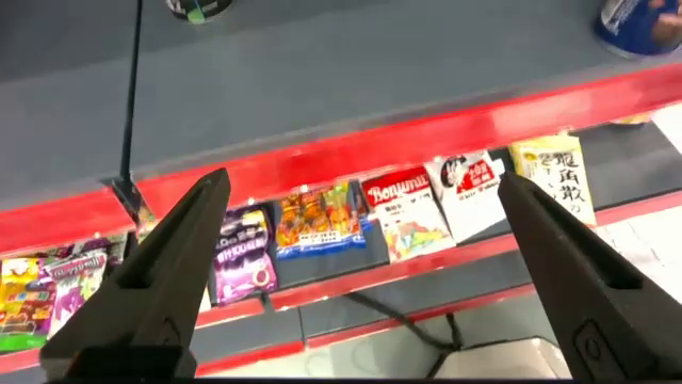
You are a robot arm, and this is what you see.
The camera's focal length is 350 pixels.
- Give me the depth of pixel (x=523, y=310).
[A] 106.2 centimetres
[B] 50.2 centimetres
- [A] 106.2 centimetres
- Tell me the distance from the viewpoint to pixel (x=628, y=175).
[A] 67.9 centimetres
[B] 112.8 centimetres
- [A] 67.9 centimetres
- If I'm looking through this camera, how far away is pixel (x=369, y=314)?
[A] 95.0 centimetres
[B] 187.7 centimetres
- [A] 95.0 centimetres
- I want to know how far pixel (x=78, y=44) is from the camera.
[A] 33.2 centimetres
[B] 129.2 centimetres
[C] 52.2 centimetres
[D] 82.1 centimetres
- [A] 33.2 centimetres
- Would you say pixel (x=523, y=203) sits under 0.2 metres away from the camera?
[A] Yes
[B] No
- [A] Yes
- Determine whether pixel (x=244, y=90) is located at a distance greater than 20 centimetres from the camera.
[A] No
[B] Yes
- [B] Yes
